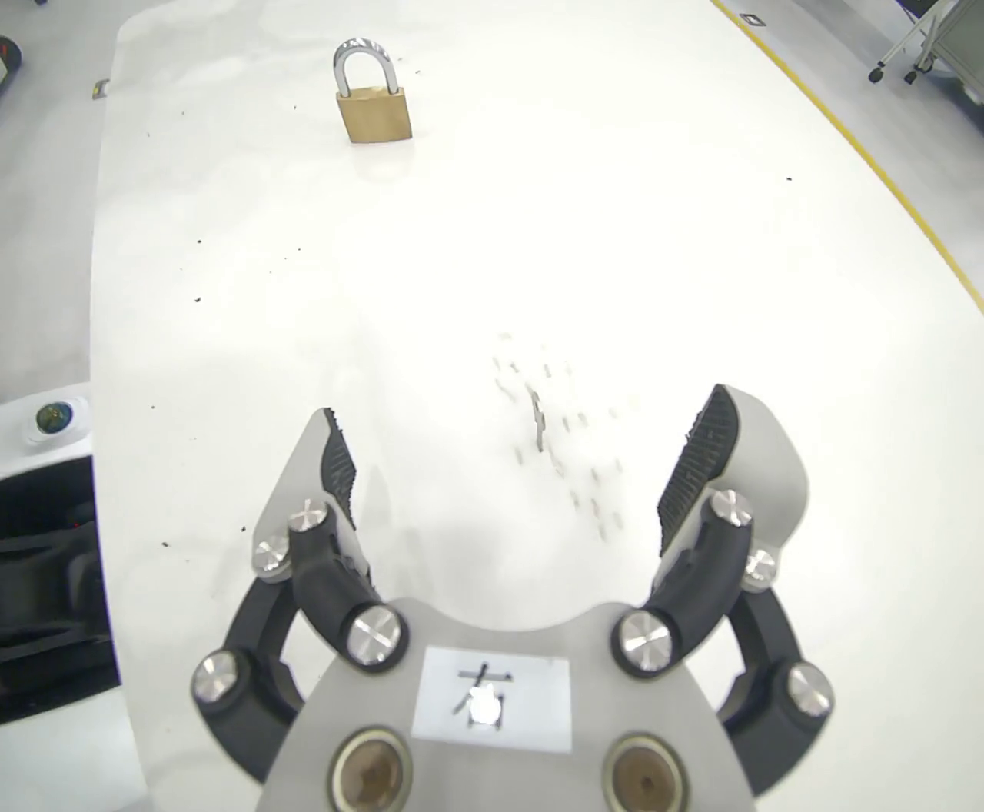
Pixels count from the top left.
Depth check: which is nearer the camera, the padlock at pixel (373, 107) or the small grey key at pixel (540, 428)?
The small grey key.
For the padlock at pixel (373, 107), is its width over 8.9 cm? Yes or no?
No.
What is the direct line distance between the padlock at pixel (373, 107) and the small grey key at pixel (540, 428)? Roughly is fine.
Approximately 9 in.
